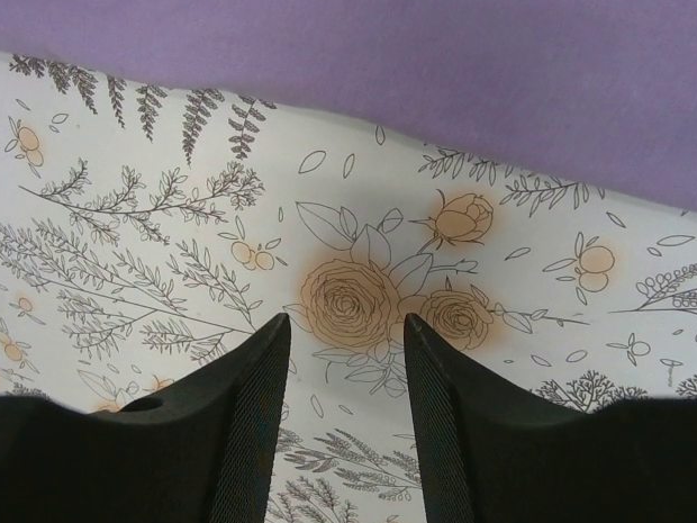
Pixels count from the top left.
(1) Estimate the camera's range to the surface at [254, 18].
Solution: 5.5 inches
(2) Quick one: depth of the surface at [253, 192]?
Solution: 6.6 inches
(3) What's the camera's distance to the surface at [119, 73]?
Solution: 6.0 inches
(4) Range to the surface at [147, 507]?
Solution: 2.1 inches
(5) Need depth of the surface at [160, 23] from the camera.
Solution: 5.8 inches
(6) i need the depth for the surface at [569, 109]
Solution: 4.8 inches
